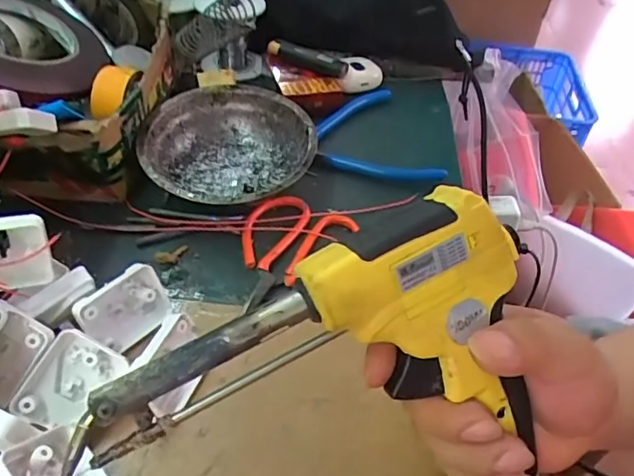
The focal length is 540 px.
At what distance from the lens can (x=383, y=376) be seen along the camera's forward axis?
0.766ft

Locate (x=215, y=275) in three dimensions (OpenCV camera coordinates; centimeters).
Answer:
(-6.8, 2.5, 37.0)

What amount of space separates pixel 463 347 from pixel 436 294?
2.8cm

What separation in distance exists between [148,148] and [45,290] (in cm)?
14.0

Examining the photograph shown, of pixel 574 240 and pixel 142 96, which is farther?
pixel 574 240

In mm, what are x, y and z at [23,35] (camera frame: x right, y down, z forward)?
(-230, -159, 439)

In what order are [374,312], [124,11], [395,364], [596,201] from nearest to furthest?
[374,312], [395,364], [124,11], [596,201]

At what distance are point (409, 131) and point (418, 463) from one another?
0.318 metres

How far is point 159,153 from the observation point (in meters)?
0.418

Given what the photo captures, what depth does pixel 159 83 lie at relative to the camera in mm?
442

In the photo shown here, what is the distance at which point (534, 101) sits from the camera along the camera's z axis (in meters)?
1.117

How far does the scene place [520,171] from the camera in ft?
2.014

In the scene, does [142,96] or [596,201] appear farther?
[596,201]

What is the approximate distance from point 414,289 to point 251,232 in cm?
19.5

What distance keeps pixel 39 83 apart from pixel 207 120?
0.120 meters

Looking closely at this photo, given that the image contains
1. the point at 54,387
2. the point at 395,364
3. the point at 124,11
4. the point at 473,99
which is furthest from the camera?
the point at 473,99

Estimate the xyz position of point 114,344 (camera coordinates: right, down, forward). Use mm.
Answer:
(-116, 61, 318)

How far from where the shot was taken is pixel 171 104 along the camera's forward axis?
43.0cm

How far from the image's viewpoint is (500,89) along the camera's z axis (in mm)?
591

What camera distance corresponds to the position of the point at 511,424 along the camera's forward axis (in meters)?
0.244

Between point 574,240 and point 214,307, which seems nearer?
point 214,307

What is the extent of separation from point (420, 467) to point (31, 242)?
9.18 inches

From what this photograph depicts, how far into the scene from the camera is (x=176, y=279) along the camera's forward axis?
36.5 cm
